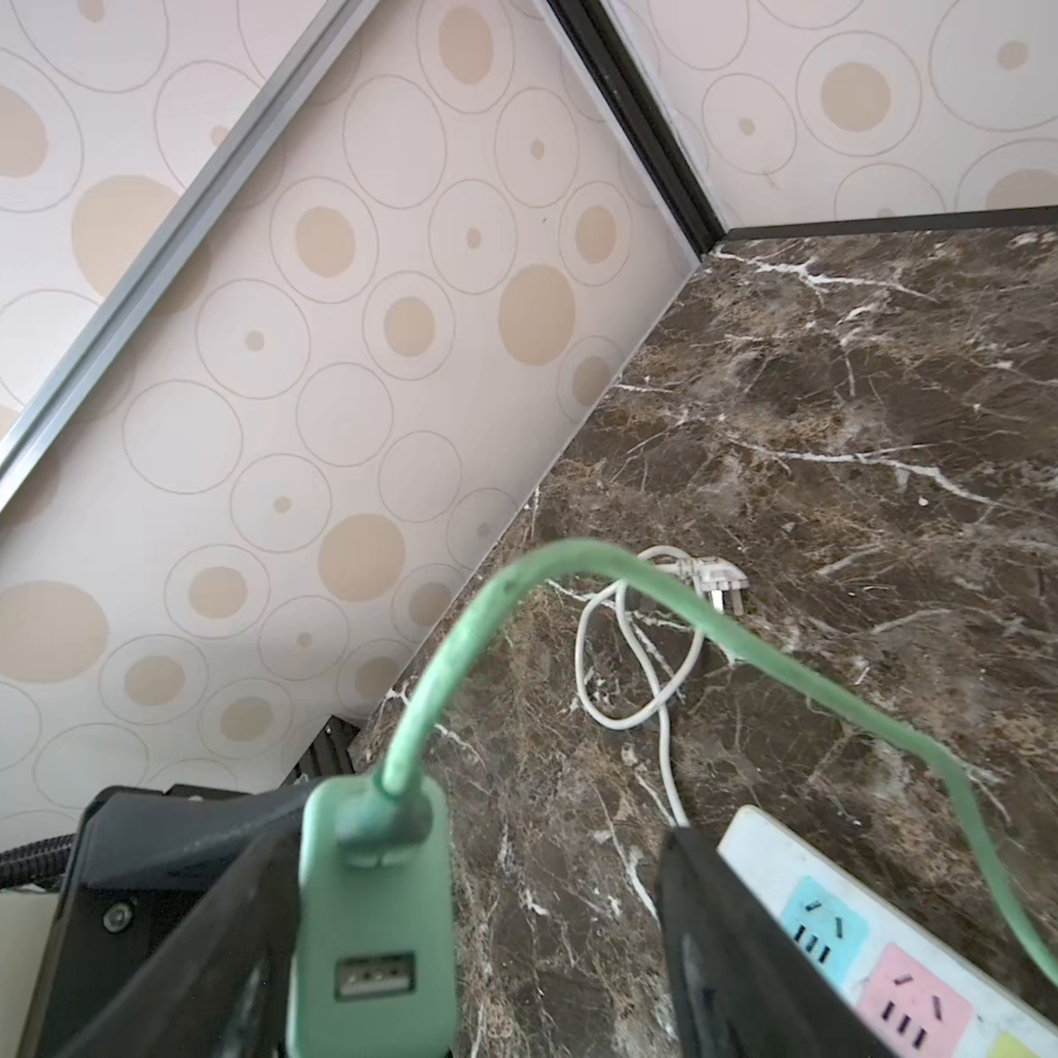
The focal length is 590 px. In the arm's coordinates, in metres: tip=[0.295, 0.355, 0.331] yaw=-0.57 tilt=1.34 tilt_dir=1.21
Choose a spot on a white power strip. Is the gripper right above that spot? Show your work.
White power strip: pixel (925, 1001)
Where the gripper would land: (482, 863)
Offset right in the picture ≈ 0.003 m
Offset up in the picture ≈ 0.020 m (measured parallel to the ground, though from here the point appears below the landing spot)
Picture right, in the arm's axes = (cos(yaw), sin(yaw)) = (cos(-0.57), sin(-0.57)) = (0.842, -0.540)
Picture up, in the arm's axes = (-sin(yaw), cos(yaw)) = (0.540, 0.842)
Move = offset right * picture right + offset up * picture up = 0.003 * (0.842, -0.540) + 0.020 * (0.540, 0.842) = (0.013, 0.015) m
New position = tip + move = (0.295, 0.355) + (0.013, 0.015) = (0.308, 0.370) m
Distance to move = sqrt(0.013^2 + 0.015^2) = 0.01985 m
Lined up (within 0.02 m)? 0.01985 < 0.02, so yes
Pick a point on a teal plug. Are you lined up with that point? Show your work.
Teal plug: pixel (372, 1001)
Where the gripper would land: (482, 863)
Offset right in the picture ≈ -0.016 m
Offset up in the picture ≈ -0.016 m
Picture right, in the arm's axes = (cos(yaw), sin(yaw)) = (cos(-0.57), sin(-0.57)) = (0.842, -0.540)
Picture up, in the arm's axes = (-sin(yaw), cos(yaw)) = (0.540, 0.842)
Move = offset right * picture right + offset up * picture up = -0.016 * (0.842, -0.540) + (-0.016) * (0.540, 0.842) = (-0.022, -0.005) m
New position = tip + move = (0.295, 0.355) + (-0.022, -0.005) = (0.273, 0.350) m
Distance to move = sqrt((-0.022)^2 + (-0.005)^2) = 0.023 m
Lined up (within 0.02 m)? 0.023 >= 0.02, so no
